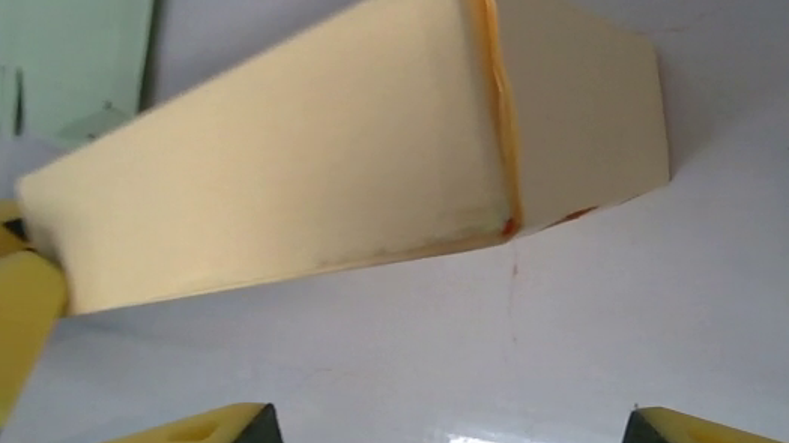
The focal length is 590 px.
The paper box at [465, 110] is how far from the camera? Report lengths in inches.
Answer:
3.4
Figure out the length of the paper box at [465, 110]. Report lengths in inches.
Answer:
7.0
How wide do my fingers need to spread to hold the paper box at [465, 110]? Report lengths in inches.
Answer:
1.7
